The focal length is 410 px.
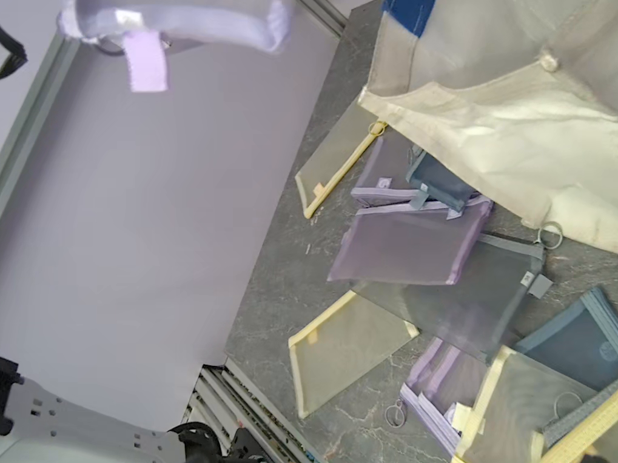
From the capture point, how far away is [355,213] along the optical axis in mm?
621

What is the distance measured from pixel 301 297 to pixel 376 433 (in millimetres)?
255

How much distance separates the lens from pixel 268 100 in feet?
2.740

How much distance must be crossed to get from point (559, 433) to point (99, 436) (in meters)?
0.417

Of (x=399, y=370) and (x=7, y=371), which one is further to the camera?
(x=399, y=370)

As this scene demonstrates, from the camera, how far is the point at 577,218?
0.326 metres

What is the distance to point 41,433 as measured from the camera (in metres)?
0.386

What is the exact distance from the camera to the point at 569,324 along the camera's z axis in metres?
0.314

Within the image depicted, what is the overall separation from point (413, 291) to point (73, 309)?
1.924 feet

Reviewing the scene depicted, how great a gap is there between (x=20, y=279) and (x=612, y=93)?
2.607ft

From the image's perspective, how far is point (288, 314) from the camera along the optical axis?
2.221ft

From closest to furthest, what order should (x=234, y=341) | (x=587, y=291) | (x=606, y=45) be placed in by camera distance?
(x=606, y=45) < (x=587, y=291) < (x=234, y=341)

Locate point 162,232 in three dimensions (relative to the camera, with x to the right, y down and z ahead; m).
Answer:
(-0.245, 0.004, 0.789)

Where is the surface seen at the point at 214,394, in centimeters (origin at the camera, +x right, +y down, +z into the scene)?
(-16.3, 28.1, 78.6)

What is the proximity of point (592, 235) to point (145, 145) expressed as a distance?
692 mm

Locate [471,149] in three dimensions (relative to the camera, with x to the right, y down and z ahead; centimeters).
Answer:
(12.3, -5.7, 29.1)

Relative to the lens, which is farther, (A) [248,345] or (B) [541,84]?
(A) [248,345]

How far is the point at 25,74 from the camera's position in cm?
67.1

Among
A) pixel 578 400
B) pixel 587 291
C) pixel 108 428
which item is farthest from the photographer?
pixel 108 428

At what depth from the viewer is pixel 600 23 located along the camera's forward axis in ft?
0.504

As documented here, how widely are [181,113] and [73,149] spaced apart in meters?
0.168

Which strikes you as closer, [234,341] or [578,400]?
[578,400]

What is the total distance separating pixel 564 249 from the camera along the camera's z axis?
0.342 m
